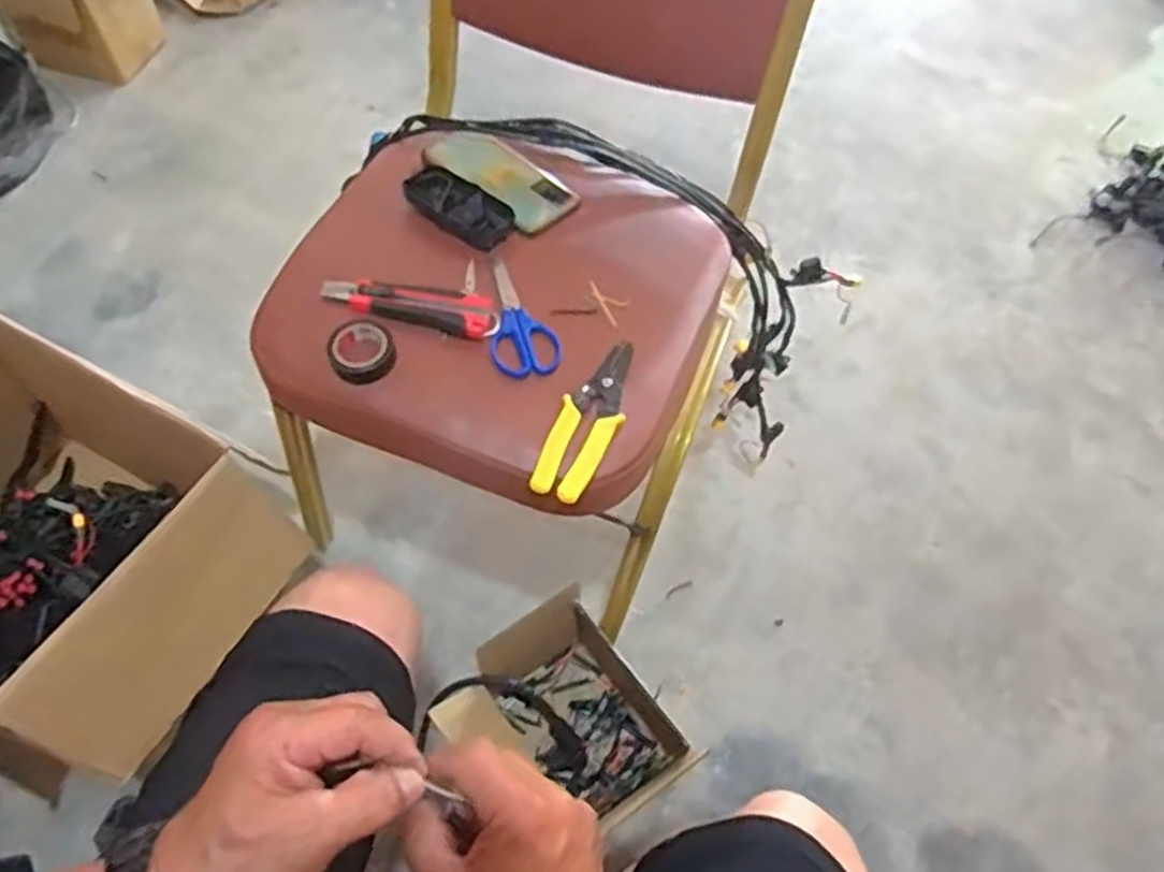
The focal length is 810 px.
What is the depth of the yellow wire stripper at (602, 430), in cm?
67.4
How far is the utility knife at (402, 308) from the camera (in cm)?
71.6
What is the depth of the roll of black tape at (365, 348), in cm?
68.5
